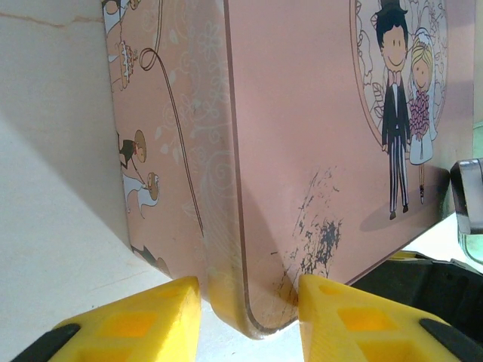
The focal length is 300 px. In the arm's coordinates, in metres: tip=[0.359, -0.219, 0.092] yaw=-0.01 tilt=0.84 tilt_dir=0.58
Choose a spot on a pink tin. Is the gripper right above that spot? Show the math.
Pink tin: at (302, 151)
Spot straight below the gripper: (246, 291)
Error right in the picture ~ 0.012 m
Error up in the picture ~ 0.043 m
Picture right, in the arm's axes = (cos(yaw), sin(yaw)) = (cos(-0.01), sin(-0.01)) = (1.000, -0.010)
Picture up, in the arm's axes = (-sin(yaw), cos(yaw)) = (0.010, 1.000)
Move = error right * picture right + error up * picture up = 0.012 * (1.000, -0.010) + 0.043 * (0.010, 1.000) = (0.012, 0.043) m
Target = tip + move = (0.359, -0.219) + (0.012, 0.043) = (0.371, -0.176) m
Length of the move = sqrt(0.012**2 + 0.043**2) = 0.045 m
Lined up (within 0.02 m)? 0.045 >= 0.02, so no
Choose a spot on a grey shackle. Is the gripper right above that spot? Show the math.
Grey shackle: at (461, 188)
Spot straight below the gripper: (246, 291)
Error right in the picture ~ 0.144 m
Error up in the picture ~ 0.026 m
Picture right, in the arm's axes = (cos(yaw), sin(yaw)) = (cos(-0.01), sin(-0.01)) = (1.000, -0.010)
Picture up, in the arm's axes = (-sin(yaw), cos(yaw)) = (0.010, 1.000)
Move = error right * picture right + error up * picture up = 0.144 * (1.000, -0.010) + 0.026 * (0.010, 1.000) = (0.144, 0.025) m
Target = tip + move = (0.359, -0.219) + (0.144, 0.025) = (0.503, -0.194) m
Length of the move = sqrt(0.144**2 + 0.025**2) = 0.146 m
Lined up (within 0.02 m)? 0.146 >= 0.02, so no
